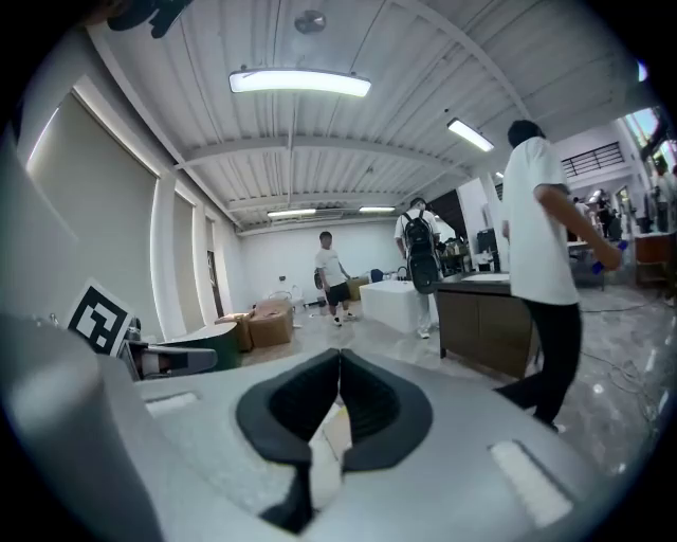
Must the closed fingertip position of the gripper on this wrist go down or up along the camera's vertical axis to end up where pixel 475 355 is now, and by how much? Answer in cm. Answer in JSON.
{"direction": "down", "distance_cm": 56.1}

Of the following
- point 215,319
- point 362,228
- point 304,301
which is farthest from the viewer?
point 362,228

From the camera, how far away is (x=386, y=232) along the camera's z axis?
529.8 cm

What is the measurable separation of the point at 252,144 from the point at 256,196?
159.2 centimetres

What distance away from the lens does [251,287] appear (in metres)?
4.187

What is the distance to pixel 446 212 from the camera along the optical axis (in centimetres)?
391.7

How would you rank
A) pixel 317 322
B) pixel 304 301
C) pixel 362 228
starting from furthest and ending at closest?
1. pixel 362 228
2. pixel 304 301
3. pixel 317 322

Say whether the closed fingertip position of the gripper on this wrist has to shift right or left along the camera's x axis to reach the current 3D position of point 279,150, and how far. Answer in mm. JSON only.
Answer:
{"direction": "left", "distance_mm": 780}

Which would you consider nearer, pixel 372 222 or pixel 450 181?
pixel 450 181

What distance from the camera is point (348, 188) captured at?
11.423ft

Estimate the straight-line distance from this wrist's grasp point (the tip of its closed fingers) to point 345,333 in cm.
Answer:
235.2

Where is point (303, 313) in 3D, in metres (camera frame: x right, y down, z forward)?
(-0.945, 1.055, 3.863)

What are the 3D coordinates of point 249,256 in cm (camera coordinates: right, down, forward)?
(-262.1, -42.9, 418.7)

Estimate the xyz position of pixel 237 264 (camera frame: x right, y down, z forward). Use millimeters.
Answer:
(-2639, -195, 3661)

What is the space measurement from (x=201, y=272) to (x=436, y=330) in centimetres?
353.6

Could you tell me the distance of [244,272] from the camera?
4.149 metres

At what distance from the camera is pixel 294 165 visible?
2.329 meters

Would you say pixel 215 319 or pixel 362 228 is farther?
pixel 362 228

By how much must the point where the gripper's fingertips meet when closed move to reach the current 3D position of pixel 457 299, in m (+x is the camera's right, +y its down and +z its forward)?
(0.882, 0.152, 0.930)

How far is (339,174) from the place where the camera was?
281.1cm

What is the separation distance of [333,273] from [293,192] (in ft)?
6.784

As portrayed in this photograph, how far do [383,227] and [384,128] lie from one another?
366.9cm

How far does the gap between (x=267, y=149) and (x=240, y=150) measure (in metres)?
0.331

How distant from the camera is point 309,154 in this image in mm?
2119

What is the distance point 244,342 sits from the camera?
197.2cm

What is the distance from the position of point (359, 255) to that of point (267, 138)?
12.912 feet

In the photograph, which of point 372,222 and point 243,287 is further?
point 372,222
